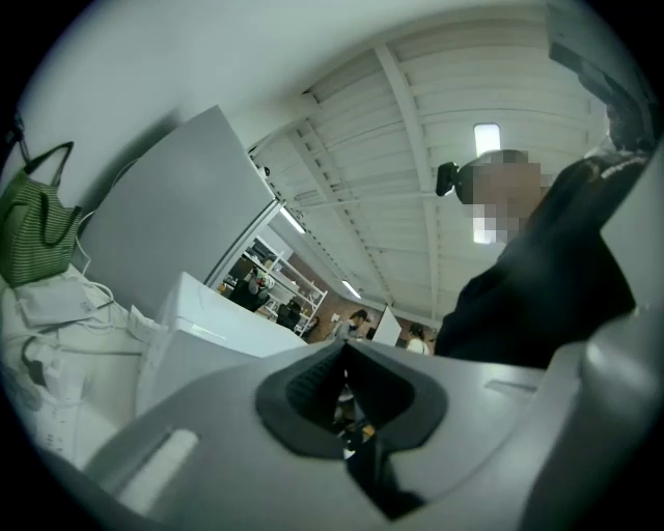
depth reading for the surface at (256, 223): 0.67 m
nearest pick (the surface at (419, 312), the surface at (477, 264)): The surface at (477, 264)
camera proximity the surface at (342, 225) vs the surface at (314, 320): The surface at (342, 225)
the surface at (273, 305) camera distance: 3.23 m
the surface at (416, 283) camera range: 3.51 m
